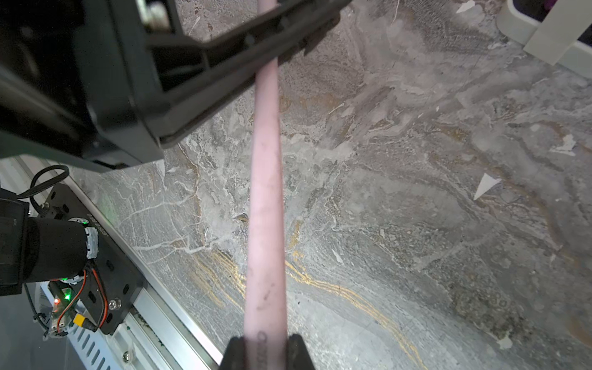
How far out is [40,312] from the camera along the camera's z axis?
306mm

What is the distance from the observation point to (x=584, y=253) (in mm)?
187

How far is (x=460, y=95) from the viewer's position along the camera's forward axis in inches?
8.90

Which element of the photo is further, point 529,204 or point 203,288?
point 203,288

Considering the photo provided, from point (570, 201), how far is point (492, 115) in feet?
0.22

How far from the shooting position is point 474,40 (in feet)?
0.76

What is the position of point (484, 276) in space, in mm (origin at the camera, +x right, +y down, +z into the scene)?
(124, 57, 198)

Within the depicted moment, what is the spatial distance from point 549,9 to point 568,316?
0.18 metres

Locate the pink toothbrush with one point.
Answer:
(264, 189)

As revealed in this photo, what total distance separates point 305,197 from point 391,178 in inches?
2.78

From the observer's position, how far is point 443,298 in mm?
202

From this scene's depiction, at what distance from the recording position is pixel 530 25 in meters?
0.21

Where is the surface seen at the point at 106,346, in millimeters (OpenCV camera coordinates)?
(-208, 164, 279)

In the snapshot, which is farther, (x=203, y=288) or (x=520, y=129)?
(x=203, y=288)

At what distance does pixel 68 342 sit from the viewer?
0.30m

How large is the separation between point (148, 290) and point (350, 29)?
1.026ft

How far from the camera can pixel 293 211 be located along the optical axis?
24.7cm

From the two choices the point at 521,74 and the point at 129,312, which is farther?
the point at 129,312
